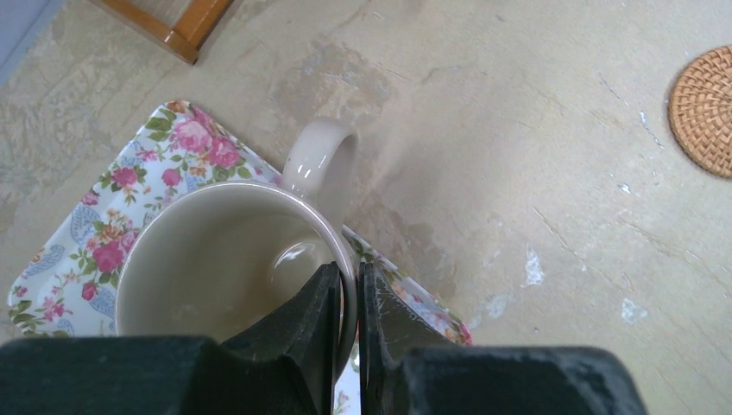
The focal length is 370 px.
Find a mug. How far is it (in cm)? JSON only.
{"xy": [227, 254], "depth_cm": 18.4}
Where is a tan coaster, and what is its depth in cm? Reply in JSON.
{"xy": [700, 103], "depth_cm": 25.6}
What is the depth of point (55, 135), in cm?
30.9
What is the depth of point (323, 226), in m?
0.140
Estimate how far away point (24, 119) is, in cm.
31.4
